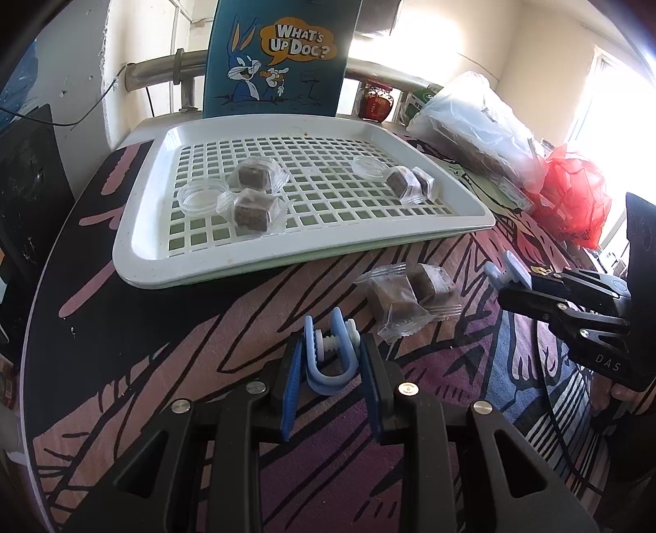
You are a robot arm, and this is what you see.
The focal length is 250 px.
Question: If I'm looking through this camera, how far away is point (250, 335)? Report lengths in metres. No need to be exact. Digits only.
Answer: 0.13

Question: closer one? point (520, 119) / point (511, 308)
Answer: point (511, 308)

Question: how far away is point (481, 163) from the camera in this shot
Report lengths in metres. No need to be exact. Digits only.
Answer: 0.39

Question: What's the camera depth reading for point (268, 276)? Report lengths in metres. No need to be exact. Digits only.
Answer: 0.16

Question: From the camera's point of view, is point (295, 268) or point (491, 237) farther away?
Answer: point (491, 237)

